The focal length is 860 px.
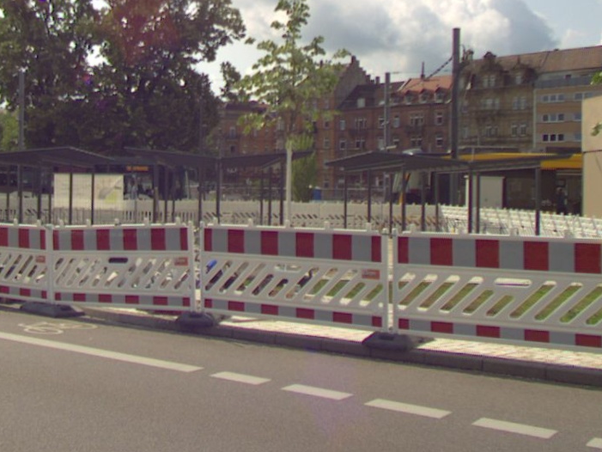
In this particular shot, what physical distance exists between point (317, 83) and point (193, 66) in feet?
164

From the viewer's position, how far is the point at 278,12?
1577cm

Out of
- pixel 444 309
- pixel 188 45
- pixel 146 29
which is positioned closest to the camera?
pixel 444 309

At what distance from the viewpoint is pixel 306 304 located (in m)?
12.0

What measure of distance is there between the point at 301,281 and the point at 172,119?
154 ft

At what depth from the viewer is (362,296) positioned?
1500 cm

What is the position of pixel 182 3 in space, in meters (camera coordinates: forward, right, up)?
(63.95, -8.96, 16.48)

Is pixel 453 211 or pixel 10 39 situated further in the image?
pixel 10 39

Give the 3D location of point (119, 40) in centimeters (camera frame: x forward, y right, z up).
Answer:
(6105, -1318, 1318)

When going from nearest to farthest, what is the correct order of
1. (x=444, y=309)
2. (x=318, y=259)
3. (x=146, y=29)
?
(x=318, y=259)
(x=444, y=309)
(x=146, y=29)

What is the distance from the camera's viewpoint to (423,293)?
1685 centimetres

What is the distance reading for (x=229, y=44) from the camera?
63.9 metres

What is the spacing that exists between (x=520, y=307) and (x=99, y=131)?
4958cm

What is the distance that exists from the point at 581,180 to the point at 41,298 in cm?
3026

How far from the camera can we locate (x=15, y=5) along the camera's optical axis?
63314 millimetres

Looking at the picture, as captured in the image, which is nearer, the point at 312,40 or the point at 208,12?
the point at 312,40

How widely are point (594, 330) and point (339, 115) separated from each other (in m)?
6.57

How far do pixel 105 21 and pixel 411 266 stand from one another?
5848 cm

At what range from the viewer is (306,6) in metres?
15.8

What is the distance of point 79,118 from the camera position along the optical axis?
6107 centimetres

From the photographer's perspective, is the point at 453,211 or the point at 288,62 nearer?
the point at 288,62

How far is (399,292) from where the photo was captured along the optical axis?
55.2 feet

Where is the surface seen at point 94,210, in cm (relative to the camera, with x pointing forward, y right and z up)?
(2944, -723, 46)
